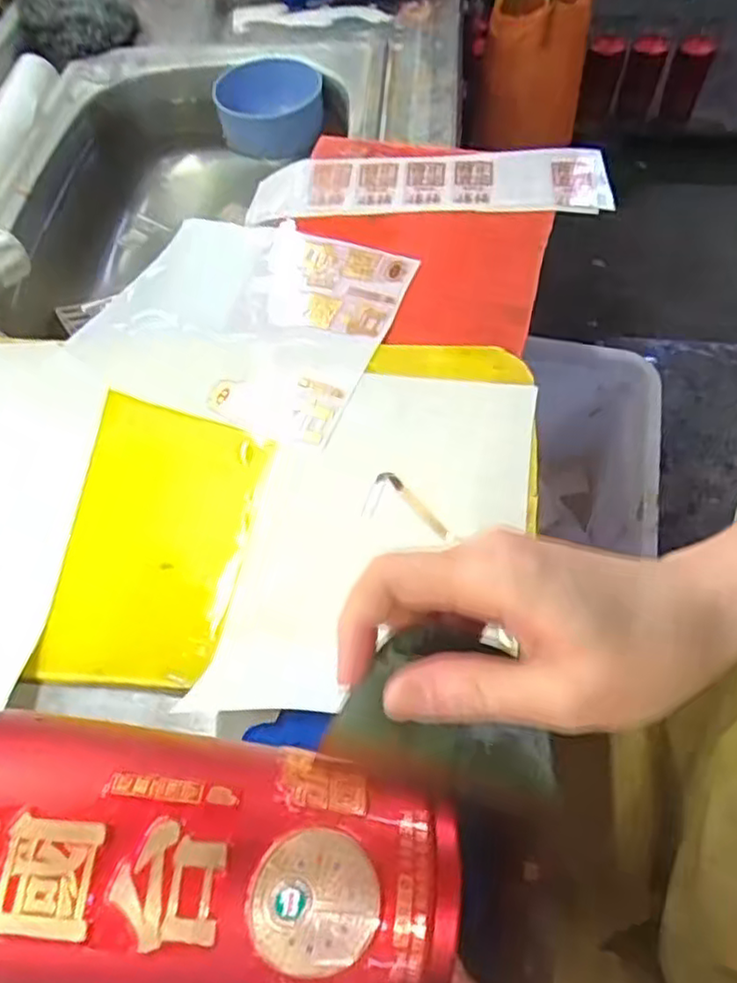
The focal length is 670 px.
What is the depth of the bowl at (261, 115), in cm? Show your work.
Opposite edges: (214, 103), (324, 103)
True span ≈ 11.8 cm
Span in the image = 324 − 214 = 110 px
Distance = focal length × true span ÷ span in the image = 670 × 11.8 ÷ 110 = 71.9 cm
